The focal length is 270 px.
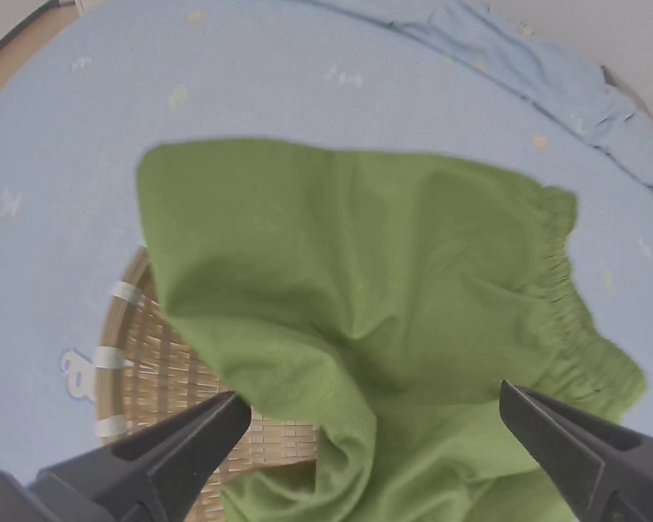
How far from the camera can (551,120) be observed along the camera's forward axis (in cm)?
36.9

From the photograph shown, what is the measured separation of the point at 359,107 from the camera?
293 millimetres

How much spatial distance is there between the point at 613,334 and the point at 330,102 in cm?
46.8

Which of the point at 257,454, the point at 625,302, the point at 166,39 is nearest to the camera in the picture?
the point at 257,454

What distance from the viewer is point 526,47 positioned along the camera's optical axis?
13.73 inches

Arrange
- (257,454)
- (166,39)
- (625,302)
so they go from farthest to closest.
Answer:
(166,39) > (625,302) > (257,454)

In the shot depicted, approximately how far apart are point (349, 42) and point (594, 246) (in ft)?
1.580

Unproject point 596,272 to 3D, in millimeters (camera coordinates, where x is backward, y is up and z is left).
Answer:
(-258, -18, -361)

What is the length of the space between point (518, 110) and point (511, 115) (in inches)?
1.47

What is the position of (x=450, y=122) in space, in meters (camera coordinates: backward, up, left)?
(-0.307, 0.182, -0.156)

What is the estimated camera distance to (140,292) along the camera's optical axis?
0.120 meters

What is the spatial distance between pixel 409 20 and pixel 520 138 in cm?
28.9

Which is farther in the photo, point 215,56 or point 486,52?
point 486,52

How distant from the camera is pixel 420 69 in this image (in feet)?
1.130

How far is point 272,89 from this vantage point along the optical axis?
0.947 feet

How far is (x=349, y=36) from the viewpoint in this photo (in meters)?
0.356

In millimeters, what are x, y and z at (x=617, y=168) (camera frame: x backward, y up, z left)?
(-371, 209, -634)

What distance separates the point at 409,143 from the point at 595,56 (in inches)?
62.31

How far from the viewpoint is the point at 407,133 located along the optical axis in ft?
0.941

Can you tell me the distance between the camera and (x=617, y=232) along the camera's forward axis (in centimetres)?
29.5

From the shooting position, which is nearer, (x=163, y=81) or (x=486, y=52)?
(x=163, y=81)

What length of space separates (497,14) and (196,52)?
78.0cm
